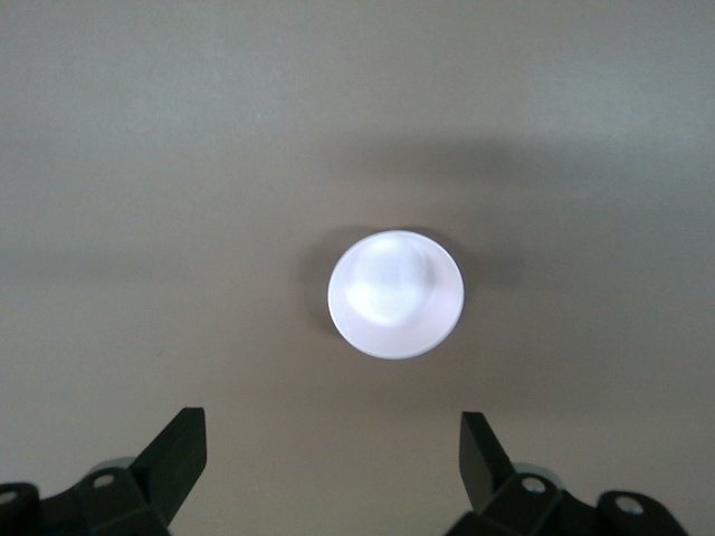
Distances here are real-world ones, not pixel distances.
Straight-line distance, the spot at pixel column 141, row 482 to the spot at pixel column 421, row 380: 36.5 centimetres.
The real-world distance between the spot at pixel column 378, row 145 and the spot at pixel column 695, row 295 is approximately 35.1 centimetres.
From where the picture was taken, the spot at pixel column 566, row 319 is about 43.6 centimetres away.
